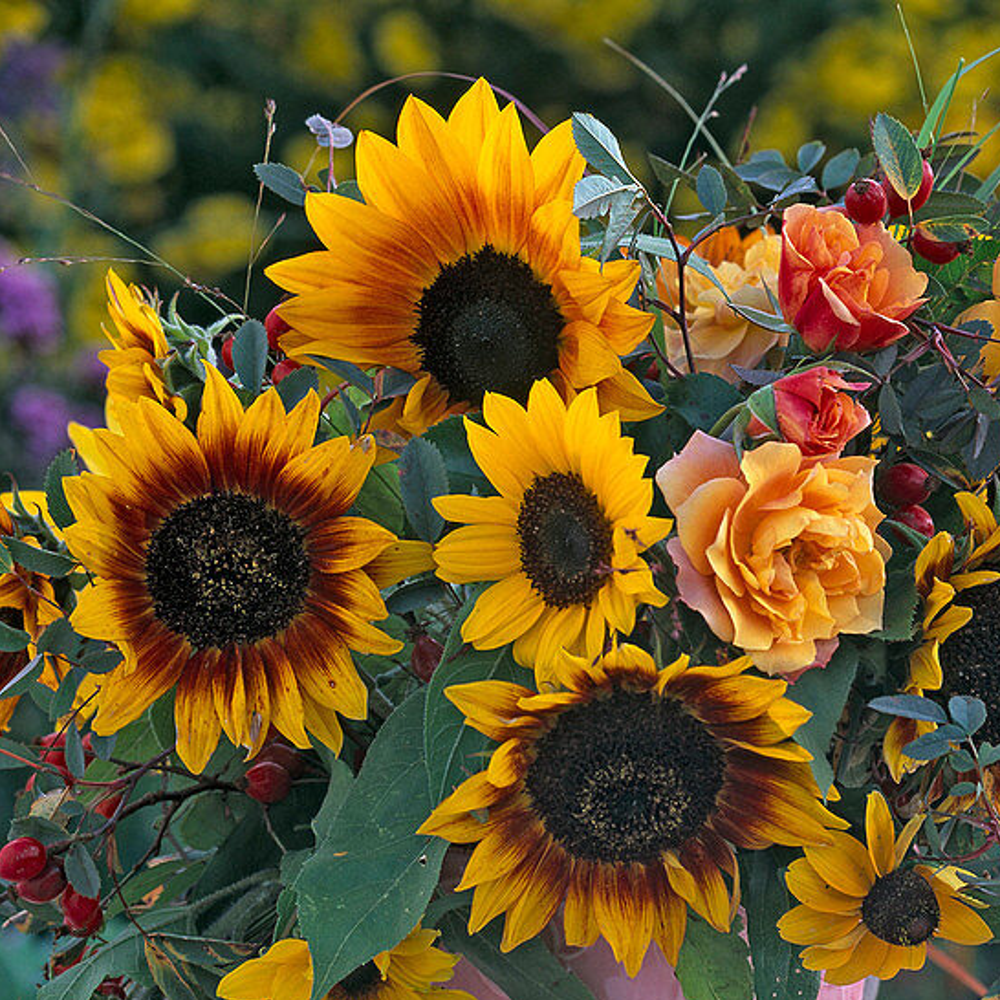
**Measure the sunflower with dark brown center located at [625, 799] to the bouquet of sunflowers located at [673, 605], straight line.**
2.3 inches

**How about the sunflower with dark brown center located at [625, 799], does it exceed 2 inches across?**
Yep

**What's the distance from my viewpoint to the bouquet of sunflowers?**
34.3 inches

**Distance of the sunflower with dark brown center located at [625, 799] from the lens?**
33.9 inches

